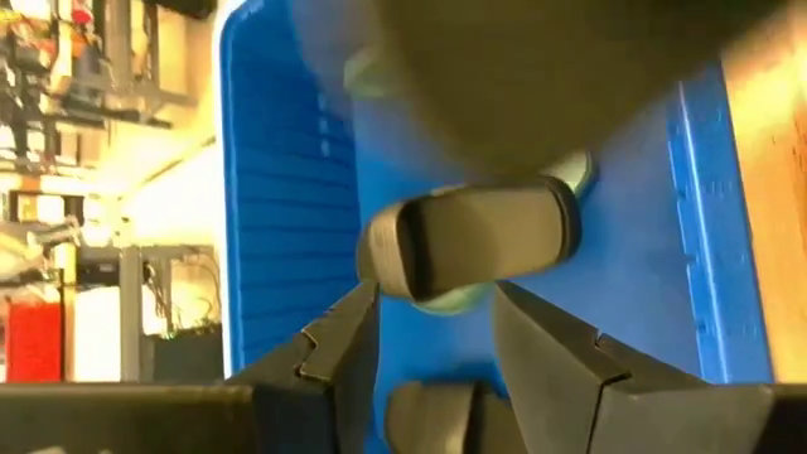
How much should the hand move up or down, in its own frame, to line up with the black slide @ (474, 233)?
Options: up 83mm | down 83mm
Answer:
down 83mm
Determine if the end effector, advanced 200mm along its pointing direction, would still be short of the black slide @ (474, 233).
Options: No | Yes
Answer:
Yes
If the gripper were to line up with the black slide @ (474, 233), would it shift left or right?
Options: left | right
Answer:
right
